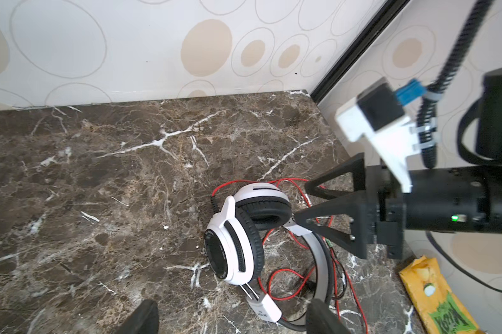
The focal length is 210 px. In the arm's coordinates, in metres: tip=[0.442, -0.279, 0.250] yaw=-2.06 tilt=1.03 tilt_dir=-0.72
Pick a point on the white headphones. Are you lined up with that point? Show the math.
White headphones: pixel (258, 209)
Spot straight below the gripper: (166, 319)
Gap right in the image ≈ 0.098 m
Gap up in the image ≈ 0.125 m
Image right, in the arm's axes = (cos(yaw), sin(yaw)) = (cos(-2.06), sin(-2.06)) = (-0.470, -0.883)
Image up, in the arm's axes = (-sin(yaw), cos(yaw)) = (0.883, -0.470)
Move = gap right × image right + gap up × image up = 0.098 × (-0.470, -0.883) + 0.125 × (0.883, -0.470) = (0.064, -0.145) m
Goal = tip + move = (0.442, -0.279) + (0.064, -0.145) = (0.506, -0.424) m
Distance to move = √(0.064² + (-0.145)²) = 0.158 m
Lined up (within 0.02 m)? 0.158 ≥ 0.02, so no
